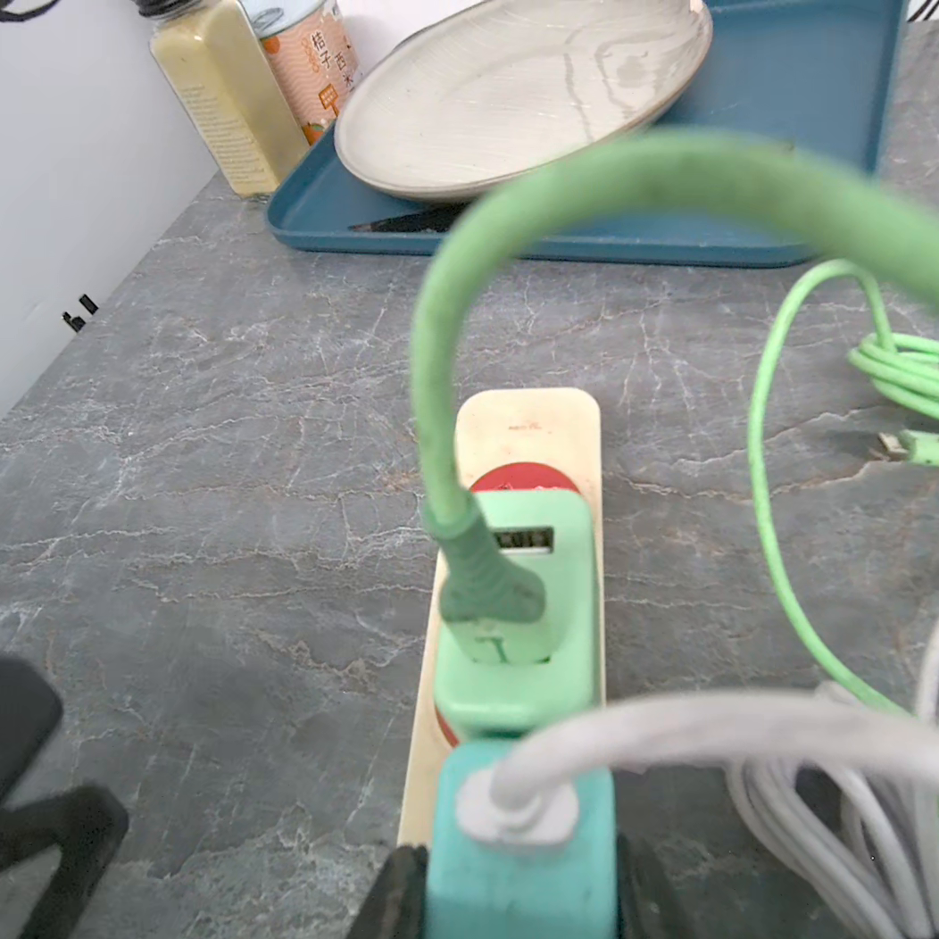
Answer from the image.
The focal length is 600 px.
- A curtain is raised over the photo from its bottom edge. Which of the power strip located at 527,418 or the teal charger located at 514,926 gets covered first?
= the teal charger
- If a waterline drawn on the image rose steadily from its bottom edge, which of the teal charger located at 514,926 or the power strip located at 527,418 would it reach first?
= the teal charger
